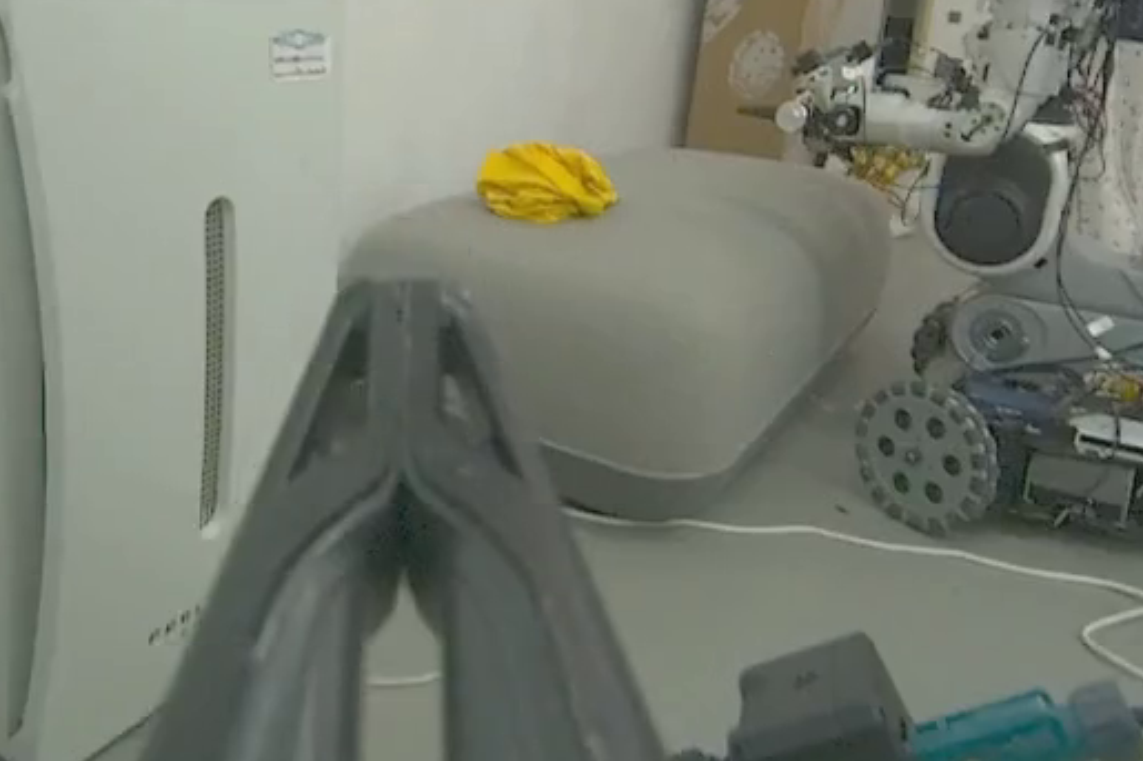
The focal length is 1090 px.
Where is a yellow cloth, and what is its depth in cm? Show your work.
Pixel: (547, 180)
Edges: (478, 183), (611, 183)
Size in the image = 611 − 478 = 133 px
Actual size ≈ 19.3 cm
Depth = focal length × actual size / size in the image = 1090 × 19.3 / 133 = 158.2 cm
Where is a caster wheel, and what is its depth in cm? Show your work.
Pixel: (922, 424)
Edges: (892, 387), (961, 524)
Size in the image = √((961 − 892)² + (524 − 387)²) = 153 px
Actual size ≈ 19.4 cm
Depth = focal length × actual size / size in the image = 1090 × 19.4 / 153 = 138.2 cm
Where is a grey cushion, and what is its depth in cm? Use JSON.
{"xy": [664, 309], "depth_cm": 134.2}
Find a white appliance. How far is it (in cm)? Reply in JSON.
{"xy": [103, 9], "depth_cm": 81.6}
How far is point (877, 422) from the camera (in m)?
1.487
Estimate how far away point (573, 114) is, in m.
2.174
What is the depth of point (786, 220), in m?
1.693
